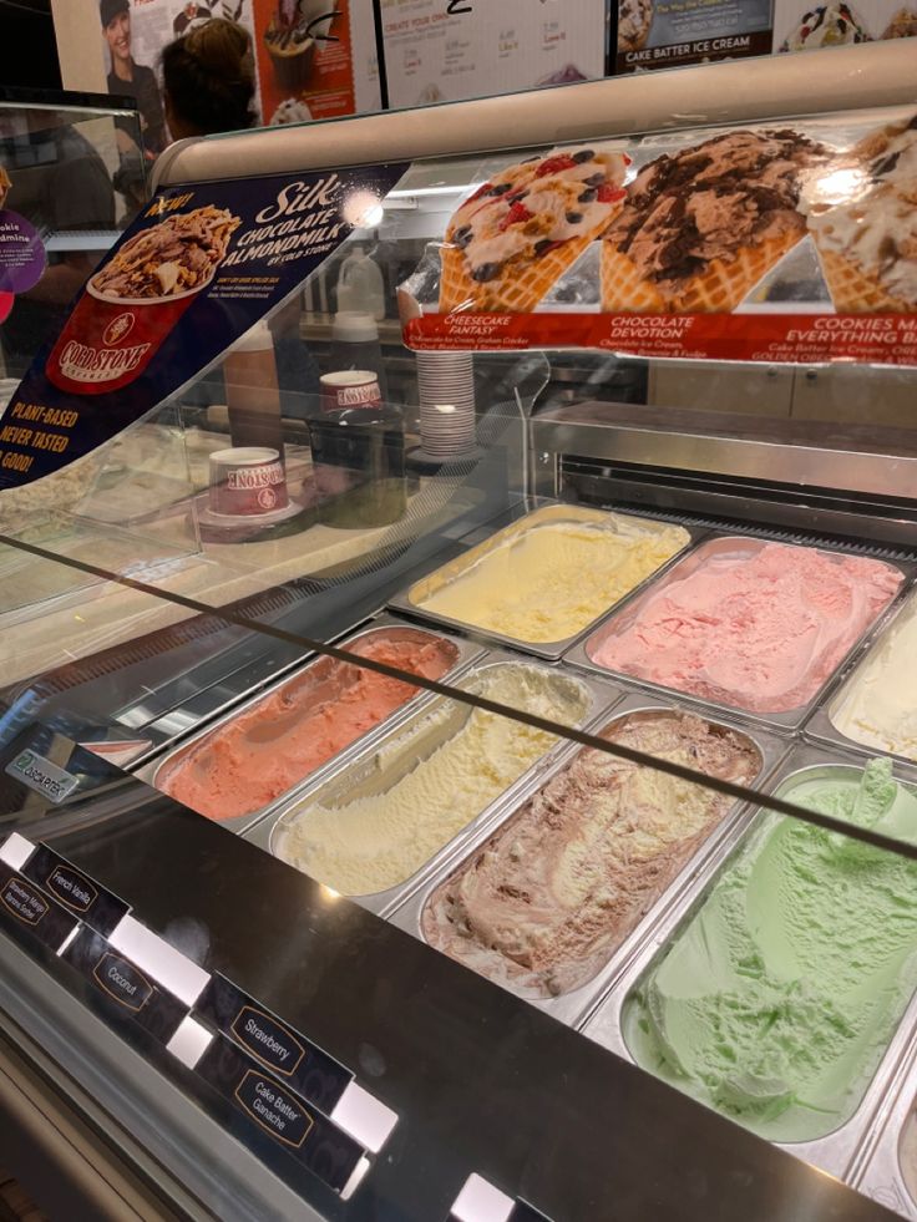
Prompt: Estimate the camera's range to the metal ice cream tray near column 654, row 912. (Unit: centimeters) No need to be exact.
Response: ~71 cm

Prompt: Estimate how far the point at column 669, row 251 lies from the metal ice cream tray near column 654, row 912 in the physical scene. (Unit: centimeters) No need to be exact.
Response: ~38 cm

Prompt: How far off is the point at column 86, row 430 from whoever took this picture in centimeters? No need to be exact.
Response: ~79 cm

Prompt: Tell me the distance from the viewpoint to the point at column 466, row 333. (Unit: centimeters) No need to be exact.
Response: ~72 cm

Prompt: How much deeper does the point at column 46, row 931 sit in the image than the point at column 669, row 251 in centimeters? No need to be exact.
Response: ~12 cm

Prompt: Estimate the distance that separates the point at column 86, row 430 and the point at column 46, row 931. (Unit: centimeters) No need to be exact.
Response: ~33 cm

